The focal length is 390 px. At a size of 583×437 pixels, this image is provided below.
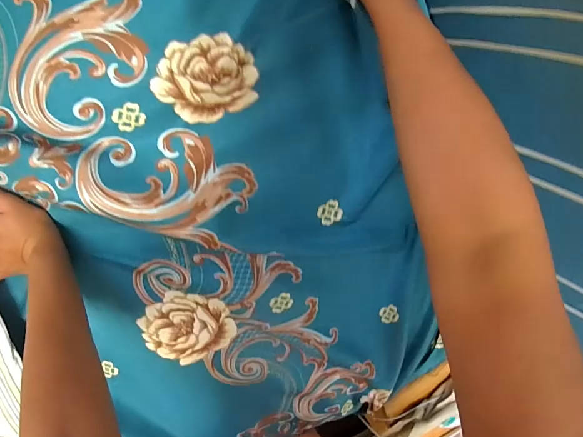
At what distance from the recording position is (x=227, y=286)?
0.422 meters

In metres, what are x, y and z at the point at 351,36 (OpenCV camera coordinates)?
(0.067, -0.196, 0.377)

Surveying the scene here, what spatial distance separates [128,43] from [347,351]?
1.596 ft

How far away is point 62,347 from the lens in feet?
0.863

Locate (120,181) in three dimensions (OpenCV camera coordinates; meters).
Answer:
(-0.163, -0.038, 0.343)

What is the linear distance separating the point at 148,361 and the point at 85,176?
0.258 metres

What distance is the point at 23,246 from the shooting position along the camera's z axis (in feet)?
1.089

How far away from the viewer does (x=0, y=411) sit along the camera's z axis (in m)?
0.302

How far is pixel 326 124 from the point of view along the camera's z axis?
406 millimetres

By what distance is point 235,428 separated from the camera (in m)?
0.539

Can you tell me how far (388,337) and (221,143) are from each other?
37.3 cm

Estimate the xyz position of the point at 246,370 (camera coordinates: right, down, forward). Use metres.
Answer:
(-0.060, 0.207, 0.494)

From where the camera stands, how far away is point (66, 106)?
0.308 meters

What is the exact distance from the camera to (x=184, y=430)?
50.6 centimetres

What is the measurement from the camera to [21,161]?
28.5 cm

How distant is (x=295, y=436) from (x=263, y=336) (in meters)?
0.253

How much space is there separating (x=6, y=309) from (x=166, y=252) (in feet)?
0.712
